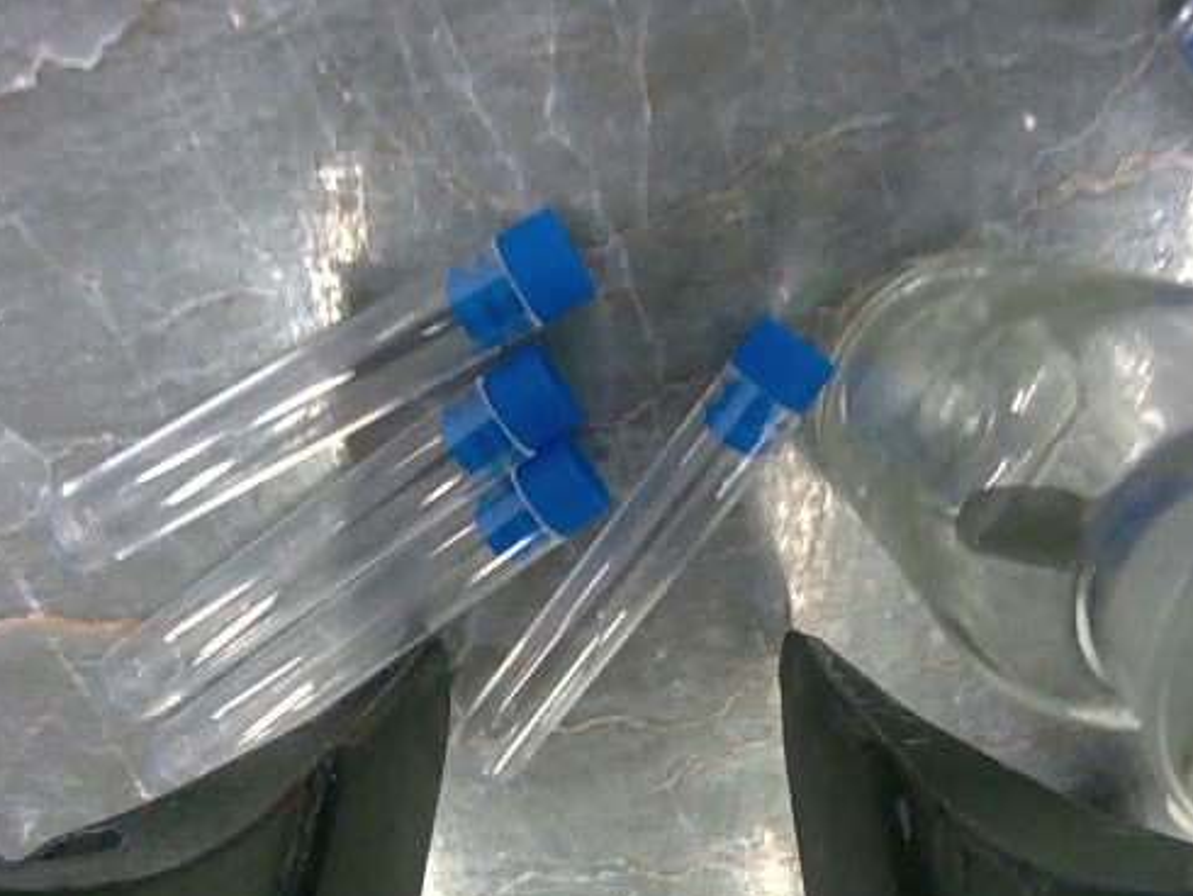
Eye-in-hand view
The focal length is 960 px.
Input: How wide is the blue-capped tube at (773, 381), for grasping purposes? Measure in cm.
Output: 1.4 cm
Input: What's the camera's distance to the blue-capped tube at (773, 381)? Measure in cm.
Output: 13.0 cm
